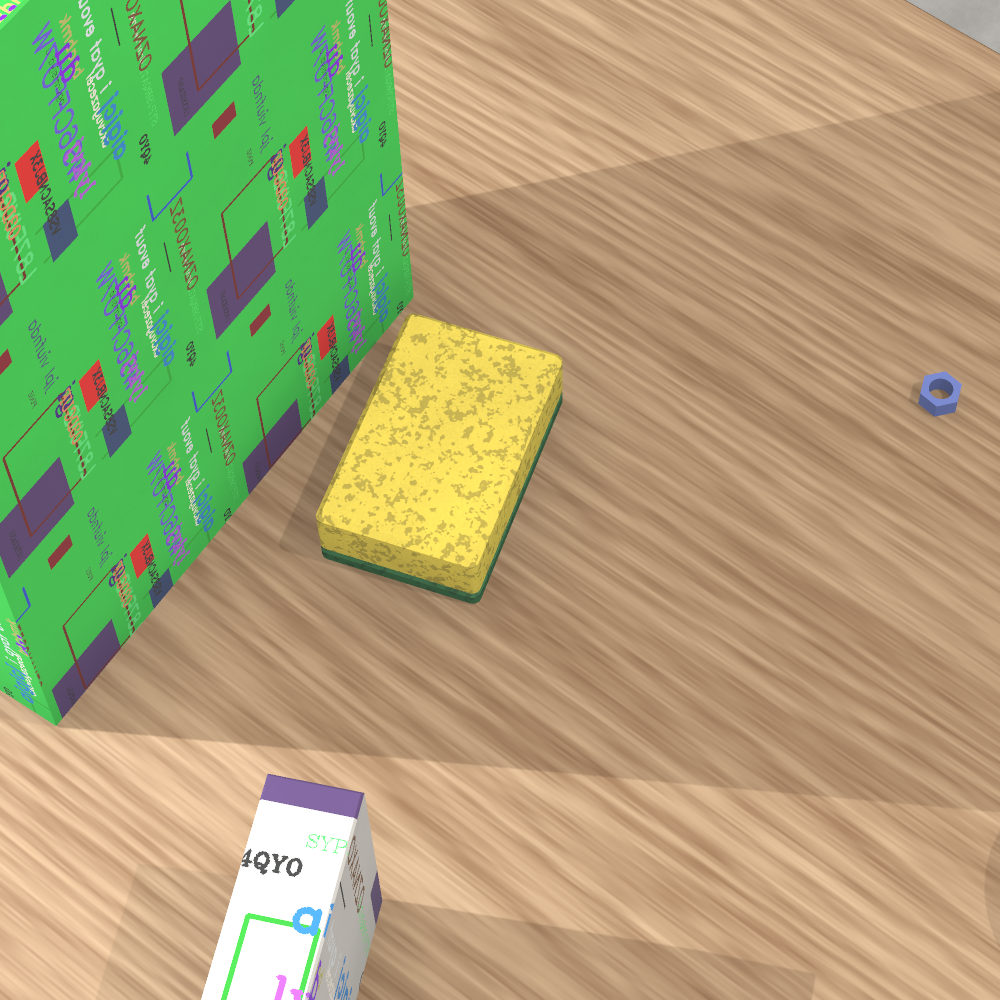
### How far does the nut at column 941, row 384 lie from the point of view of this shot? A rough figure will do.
Seen from the camera, the nut at column 941, row 384 lies at a depth of 907 mm.

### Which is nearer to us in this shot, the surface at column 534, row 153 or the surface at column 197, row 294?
Weighing the surface at column 534, row 153 against the surface at column 197, row 294 for camera distance, the nearer is the surface at column 197, row 294.

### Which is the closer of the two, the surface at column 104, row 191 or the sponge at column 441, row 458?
Comparing the surface at column 104, row 191 with the sponge at column 441, row 458, the nearer to the camera is the surface at column 104, row 191.

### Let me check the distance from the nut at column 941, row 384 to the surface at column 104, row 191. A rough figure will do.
The direct distance between the nut at column 941, row 384 and the surface at column 104, row 191 works out to 327 mm.

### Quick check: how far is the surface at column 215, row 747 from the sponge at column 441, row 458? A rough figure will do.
The surface at column 215, row 747 and the sponge at column 441, row 458 are 119 mm apart.

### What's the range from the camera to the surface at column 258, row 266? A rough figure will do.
The camera sees the surface at column 258, row 266 at a depth of 813 mm.

